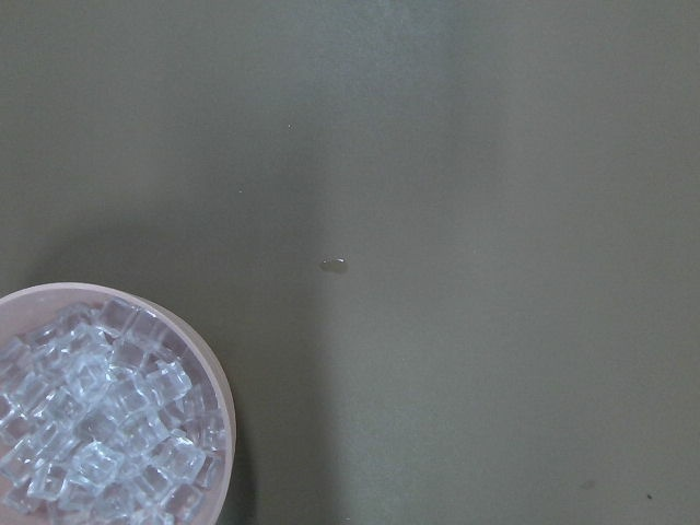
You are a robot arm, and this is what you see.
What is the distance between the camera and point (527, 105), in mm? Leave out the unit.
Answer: 389
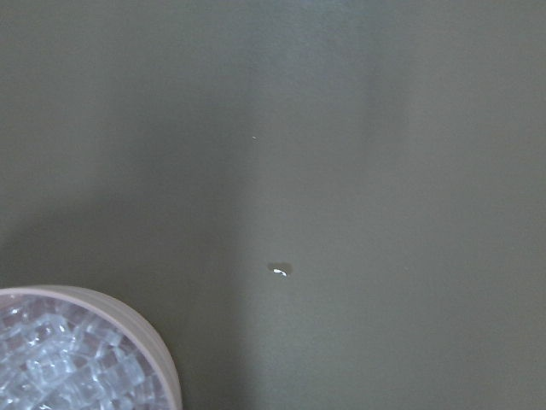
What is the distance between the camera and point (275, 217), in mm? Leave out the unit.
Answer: 341
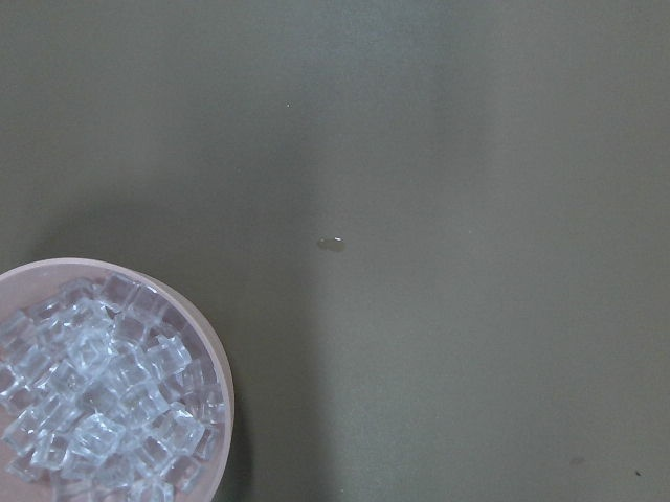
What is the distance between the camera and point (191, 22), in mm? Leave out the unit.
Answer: 388
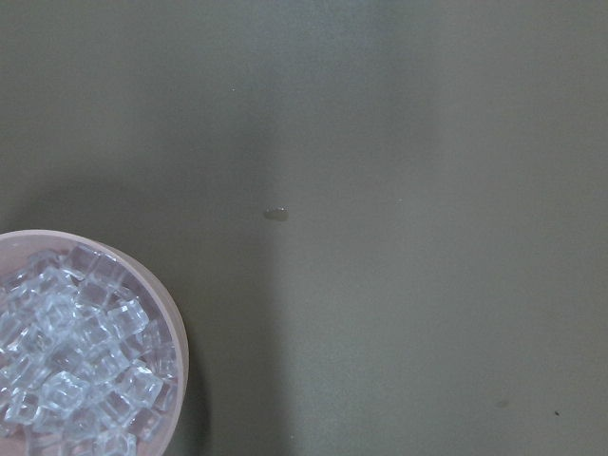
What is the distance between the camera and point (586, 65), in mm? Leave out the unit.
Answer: 374
